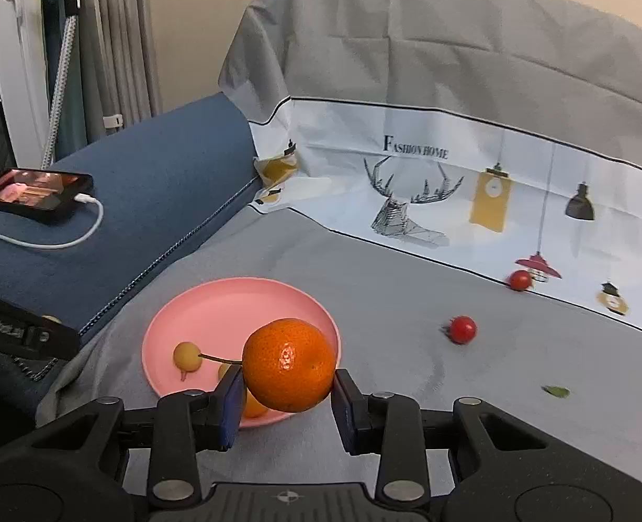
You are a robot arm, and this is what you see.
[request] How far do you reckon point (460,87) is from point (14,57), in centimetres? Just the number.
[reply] 110.3
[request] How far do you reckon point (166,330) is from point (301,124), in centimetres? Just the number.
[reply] 45.7
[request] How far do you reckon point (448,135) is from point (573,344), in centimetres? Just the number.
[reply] 39.3
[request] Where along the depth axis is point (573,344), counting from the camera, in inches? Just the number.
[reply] 16.2
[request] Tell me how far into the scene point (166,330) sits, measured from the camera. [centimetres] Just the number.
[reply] 38.6
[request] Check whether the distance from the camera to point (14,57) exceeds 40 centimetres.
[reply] yes
